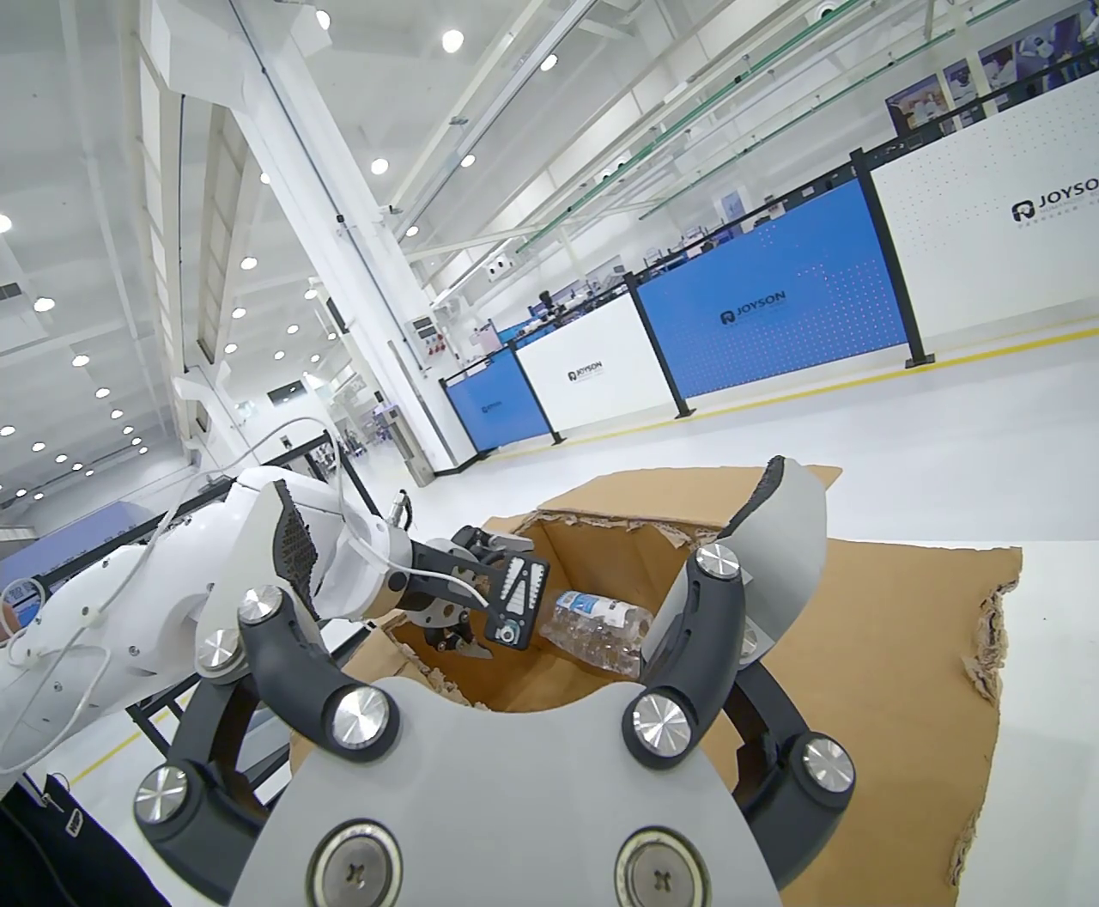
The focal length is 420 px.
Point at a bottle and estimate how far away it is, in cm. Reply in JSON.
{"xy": [604, 631], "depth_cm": 42.2}
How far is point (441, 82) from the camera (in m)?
4.070
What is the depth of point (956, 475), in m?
1.311
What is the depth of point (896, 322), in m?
2.170
